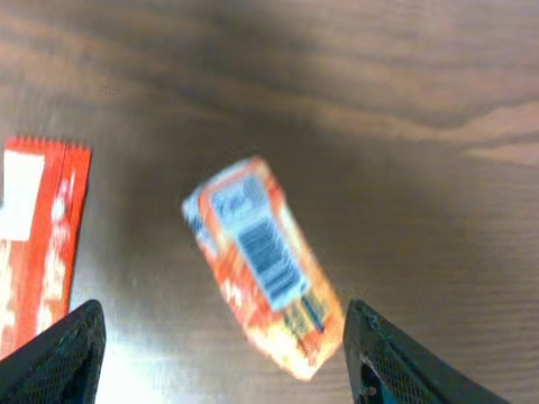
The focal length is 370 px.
Input: Approaching the red stick @ (35, 264) to sweep it apart from the packet @ (268, 267): come at it from the right or left, in camera terms?
1: right
2: left
Output: 1
Input: If the wrist turned the camera toward the red stick @ (35, 264), would it be turning left or right?
1: left
2: right
Output: 1
